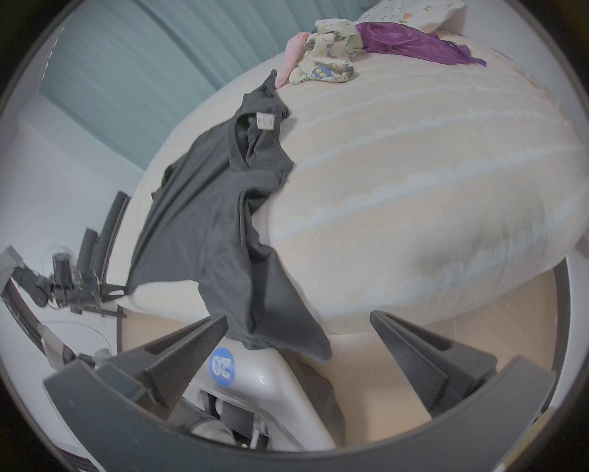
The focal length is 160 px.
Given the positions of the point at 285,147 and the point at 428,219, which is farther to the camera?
the point at 285,147

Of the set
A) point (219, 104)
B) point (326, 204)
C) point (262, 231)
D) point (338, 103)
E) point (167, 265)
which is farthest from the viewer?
point (219, 104)

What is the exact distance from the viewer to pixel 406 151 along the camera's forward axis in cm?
12.3

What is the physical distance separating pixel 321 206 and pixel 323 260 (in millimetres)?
49

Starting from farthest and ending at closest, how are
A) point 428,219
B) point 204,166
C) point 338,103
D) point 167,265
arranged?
point 204,166
point 167,265
point 338,103
point 428,219

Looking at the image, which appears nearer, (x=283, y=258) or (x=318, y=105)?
(x=283, y=258)

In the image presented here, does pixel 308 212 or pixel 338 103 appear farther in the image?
pixel 338 103

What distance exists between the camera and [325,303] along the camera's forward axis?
0.116 metres

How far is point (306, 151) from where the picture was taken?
178 mm

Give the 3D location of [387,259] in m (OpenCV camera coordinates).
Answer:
(0.068, 0.017, 0.104)

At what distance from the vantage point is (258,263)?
0.134 metres

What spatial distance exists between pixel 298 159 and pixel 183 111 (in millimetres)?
2003

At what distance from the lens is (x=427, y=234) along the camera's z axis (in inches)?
3.77

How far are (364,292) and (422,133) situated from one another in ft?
0.567

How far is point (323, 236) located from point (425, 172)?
109 millimetres

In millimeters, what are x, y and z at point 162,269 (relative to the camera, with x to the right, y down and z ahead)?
(-225, 56, 222)

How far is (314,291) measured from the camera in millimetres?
121

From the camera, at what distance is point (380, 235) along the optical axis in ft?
0.365

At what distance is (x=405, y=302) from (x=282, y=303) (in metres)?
0.094

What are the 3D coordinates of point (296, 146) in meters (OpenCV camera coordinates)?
(0.003, -0.117, 0.190)

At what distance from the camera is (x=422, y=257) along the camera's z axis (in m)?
0.093

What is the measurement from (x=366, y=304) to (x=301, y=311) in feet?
0.162

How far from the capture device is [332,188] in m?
0.143
